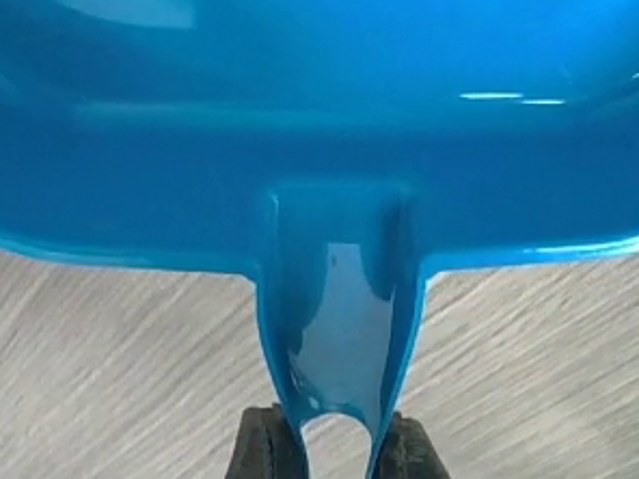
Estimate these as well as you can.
### How far does the surface at (400, 326) lie from the point of view of this shot (millimetres)?
It's about 113 mm away.

### What is the direct line distance between the surface at (400, 326) and the surface at (50, 227) (millimetres)?
It's about 46 mm.

### Checking: how far is the surface at (50, 227) from my camera right now (millimetres)?
Somewhere near 103 mm.

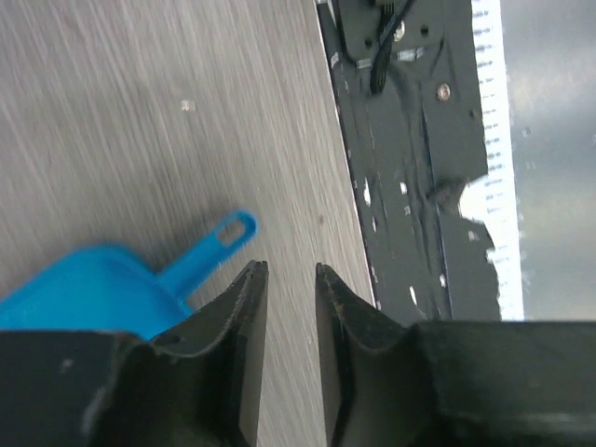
### How far does the surface at (507, 161) lie from the point of view of this shot (millimetres)?
It's about 282 mm away.

### What is the direct line distance between the surface at (35, 169) and the surface at (64, 155) (millimetres)?
It's about 20 mm.

### Checking: how far is the surface at (35, 169) from my camera right now (millimetres)?
Somewhere near 226 mm.

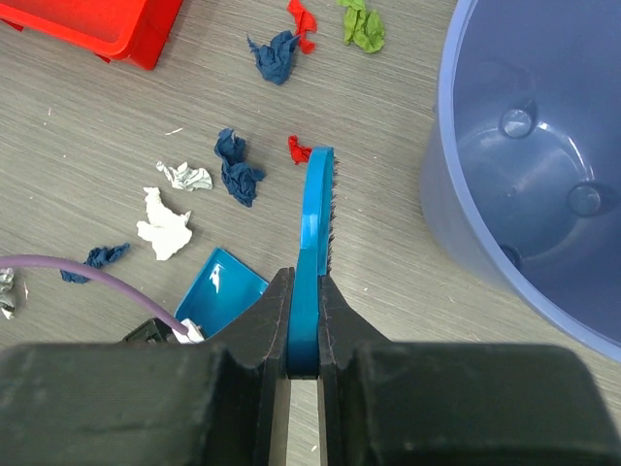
### How far does the surface at (595, 57) lie from the point of view of this shot (millimetres)?
It's about 320 mm away.

### What is the direct line distance between the surface at (181, 241) and the surface at (182, 258) (millimetres)?
It's about 32 mm.

### Checking: how far is the surface at (486, 312) from my camera right now (millimetres)?
Somewhere near 417 mm.

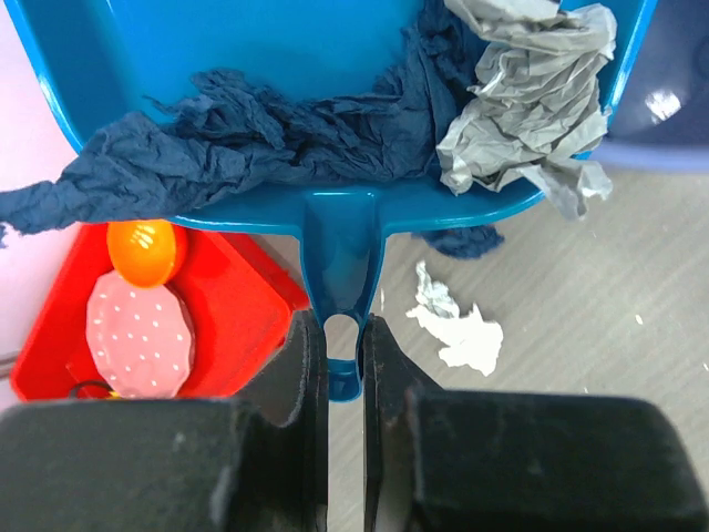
### How far does the surface at (221, 246) lie from the point of view of this shot (millimetres)?
It's about 453 mm away.

### What is the direct line distance between the surface at (359, 126) and the surface at (221, 246) (millimetres)?
It's about 367 mm.

### Checking: how far is the surface at (212, 513) from my camera right now (millimetres)?
Somewhere near 29 mm.

